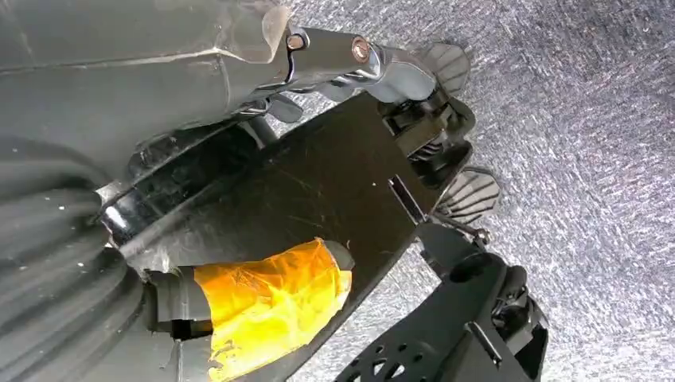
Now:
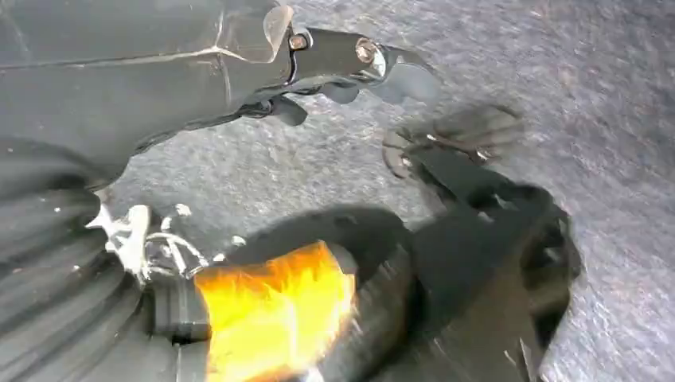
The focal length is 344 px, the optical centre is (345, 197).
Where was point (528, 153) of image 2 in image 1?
[484, 78]
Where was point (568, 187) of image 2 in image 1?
[533, 100]
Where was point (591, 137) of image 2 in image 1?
[539, 43]
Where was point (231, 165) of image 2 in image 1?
hidden
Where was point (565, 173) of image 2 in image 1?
[526, 87]
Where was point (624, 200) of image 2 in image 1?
[590, 94]
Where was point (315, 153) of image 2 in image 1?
hidden
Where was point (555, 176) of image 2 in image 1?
[517, 92]
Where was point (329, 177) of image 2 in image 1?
hidden
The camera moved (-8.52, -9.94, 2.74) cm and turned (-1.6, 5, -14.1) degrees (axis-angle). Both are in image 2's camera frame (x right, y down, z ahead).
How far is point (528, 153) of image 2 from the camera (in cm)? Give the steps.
Same point in image 1: (484, 78)
Lens distortion: small
Without the rotation = (484, 78) rotated by (1.6, -5, 14.1) degrees = (476, 105)
Disparity in x = 476 - 528 = -52 px
Pixels from centre = 476 - 345 = 131 px
Depth = (focal length * move right - pixels from centre * move ahead) / disparity = (344 * (-8.52) - 131 * 2.74) / (-52) = (-2930.88 - 358.94) / (-52) = -3289.82 / (-52) = 63.3 cm
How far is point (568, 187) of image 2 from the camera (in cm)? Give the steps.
Same point in image 1: (533, 100)
Lens distortion: small
Without the rotation = (533, 100) rotated by (1.6, -5, 14.1) degrees = (515, 138)
Disparity in x = 515 - 568 = -53 px
Pixels from centre = 515 - 345 = 170 px
Depth = (focal length * move right - pixels from centre * move ahead) / disparity = (344 * (-8.52) - 170 * 2.74) / (-53) = (-2930.88 - 465.8) / (-53) = -3396.68 / (-53) = 64.1 cm
